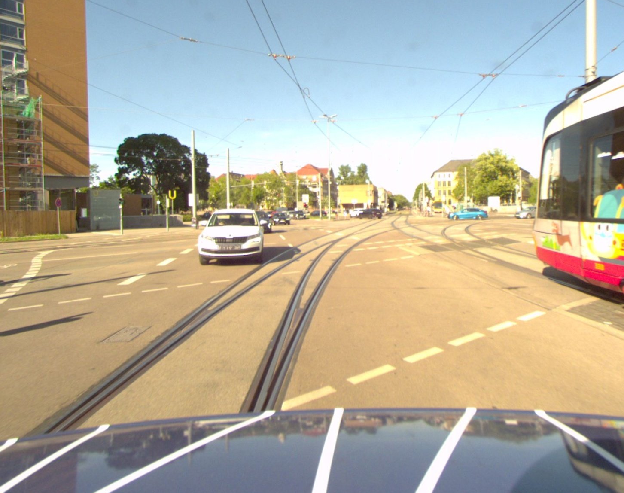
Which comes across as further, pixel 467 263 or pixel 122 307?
pixel 467 263

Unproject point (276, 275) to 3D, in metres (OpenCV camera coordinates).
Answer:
(-0.87, 0.73, 10.42)

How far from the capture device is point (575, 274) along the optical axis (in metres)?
6.01

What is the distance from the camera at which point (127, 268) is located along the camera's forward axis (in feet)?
41.1

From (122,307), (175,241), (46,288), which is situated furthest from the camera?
(175,241)

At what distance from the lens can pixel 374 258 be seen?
13142mm

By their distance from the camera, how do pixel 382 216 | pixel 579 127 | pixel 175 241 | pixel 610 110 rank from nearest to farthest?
pixel 610 110, pixel 579 127, pixel 175 241, pixel 382 216

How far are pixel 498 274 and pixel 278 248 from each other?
32.6 ft

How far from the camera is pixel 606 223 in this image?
16.4ft

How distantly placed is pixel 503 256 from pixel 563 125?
699 centimetres

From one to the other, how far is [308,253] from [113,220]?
3517 centimetres

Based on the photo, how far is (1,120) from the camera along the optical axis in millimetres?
33826

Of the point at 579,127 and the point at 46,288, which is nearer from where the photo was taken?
the point at 579,127

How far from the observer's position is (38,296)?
9.02 metres

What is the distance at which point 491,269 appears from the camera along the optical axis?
979cm

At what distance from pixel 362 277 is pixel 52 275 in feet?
28.8

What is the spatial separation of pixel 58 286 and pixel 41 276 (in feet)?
6.95

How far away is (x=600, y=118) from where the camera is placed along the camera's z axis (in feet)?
16.8

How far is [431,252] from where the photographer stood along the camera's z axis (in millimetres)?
13825

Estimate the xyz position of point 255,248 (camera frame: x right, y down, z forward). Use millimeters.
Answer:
(-1553, 35, 11414)

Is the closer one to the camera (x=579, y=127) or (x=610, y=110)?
(x=610, y=110)

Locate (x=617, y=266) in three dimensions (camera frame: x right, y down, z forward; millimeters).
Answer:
(4084, 270, 4954)

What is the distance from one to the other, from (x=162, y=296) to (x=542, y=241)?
303 inches
